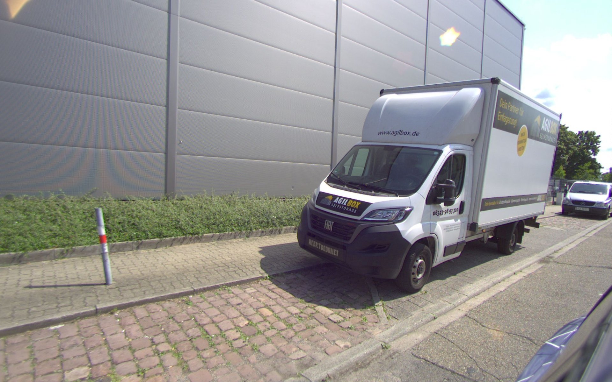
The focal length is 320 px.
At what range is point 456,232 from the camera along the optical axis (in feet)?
16.2

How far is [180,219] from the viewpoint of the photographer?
6.12 metres

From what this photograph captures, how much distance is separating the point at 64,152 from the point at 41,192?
80 centimetres

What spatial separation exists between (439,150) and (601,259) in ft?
17.4

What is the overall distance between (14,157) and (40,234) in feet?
5.98

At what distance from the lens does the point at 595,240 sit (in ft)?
31.1

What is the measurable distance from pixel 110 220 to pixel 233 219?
89.0 inches

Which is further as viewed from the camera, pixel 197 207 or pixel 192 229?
pixel 197 207

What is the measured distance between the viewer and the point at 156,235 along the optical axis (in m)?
5.55

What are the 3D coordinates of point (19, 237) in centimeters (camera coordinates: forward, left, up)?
(459, 410, -70)

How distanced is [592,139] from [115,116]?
77251mm

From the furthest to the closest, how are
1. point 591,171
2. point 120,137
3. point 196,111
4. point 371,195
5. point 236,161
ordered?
point 591,171 → point 236,161 → point 196,111 → point 120,137 → point 371,195

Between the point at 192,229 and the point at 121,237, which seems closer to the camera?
the point at 121,237

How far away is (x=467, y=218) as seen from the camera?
5.14 metres

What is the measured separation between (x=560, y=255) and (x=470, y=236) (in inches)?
123

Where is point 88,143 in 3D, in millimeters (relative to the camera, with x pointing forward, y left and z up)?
(6225, 4205, 841)

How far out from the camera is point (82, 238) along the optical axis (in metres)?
4.97

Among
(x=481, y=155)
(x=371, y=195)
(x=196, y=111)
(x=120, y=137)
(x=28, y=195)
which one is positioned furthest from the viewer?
(x=196, y=111)

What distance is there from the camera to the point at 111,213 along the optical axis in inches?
222

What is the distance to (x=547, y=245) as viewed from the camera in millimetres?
8181

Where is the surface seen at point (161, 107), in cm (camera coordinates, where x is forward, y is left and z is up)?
(699, 311, 171)

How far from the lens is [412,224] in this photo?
13.7 feet

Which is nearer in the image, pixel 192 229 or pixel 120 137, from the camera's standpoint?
pixel 192 229
